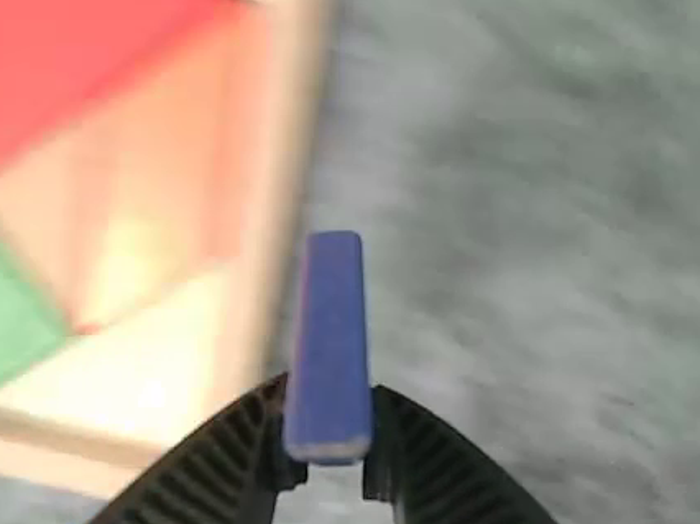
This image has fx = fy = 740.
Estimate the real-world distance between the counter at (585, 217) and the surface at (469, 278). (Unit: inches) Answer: About 1 inch.
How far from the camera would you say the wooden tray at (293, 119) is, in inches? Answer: About 5 inches.
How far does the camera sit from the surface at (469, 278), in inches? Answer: About 6 inches.
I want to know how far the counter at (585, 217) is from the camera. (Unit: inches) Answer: About 6 inches.
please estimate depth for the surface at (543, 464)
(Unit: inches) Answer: About 7 inches.
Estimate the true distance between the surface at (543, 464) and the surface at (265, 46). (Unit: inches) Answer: About 4 inches.
